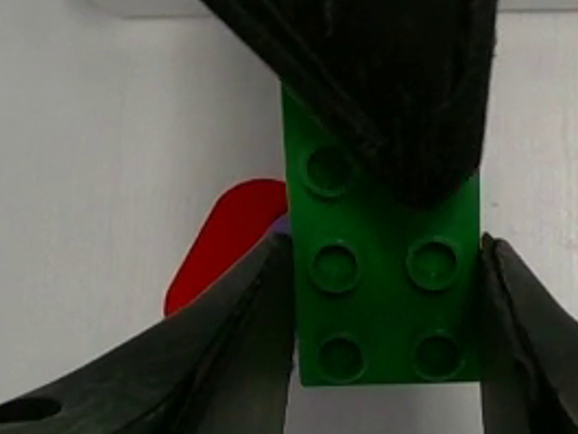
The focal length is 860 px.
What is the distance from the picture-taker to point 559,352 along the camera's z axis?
92 millimetres

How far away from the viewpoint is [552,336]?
0.097 metres

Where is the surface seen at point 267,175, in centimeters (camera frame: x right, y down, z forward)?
(-0.7, -1.5, 31.0)

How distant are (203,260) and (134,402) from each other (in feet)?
0.645

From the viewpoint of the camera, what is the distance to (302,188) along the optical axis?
138mm

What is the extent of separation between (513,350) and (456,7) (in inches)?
1.68

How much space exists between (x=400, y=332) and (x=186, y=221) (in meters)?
0.184

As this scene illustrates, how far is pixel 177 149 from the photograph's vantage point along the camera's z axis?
1.051 feet

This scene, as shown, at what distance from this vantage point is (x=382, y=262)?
0.454 ft

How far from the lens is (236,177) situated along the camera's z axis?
313 mm

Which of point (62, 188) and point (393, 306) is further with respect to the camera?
point (62, 188)

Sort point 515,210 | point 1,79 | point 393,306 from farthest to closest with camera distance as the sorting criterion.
point 1,79, point 515,210, point 393,306

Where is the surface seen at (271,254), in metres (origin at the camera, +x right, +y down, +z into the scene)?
(-0.002, 0.006, 0.137)

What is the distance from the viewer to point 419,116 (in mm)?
111

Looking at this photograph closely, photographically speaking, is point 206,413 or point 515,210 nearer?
point 206,413

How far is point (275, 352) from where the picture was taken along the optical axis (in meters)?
0.128

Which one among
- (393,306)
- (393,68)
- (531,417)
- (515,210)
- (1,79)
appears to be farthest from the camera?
(1,79)

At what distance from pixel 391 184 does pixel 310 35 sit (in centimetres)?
2.3

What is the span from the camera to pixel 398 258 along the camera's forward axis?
0.138 meters

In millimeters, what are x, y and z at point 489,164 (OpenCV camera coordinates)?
(69, -18, 288)

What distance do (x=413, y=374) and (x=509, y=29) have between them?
182mm

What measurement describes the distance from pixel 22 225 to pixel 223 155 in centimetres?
8.0

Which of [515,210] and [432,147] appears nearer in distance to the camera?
[432,147]
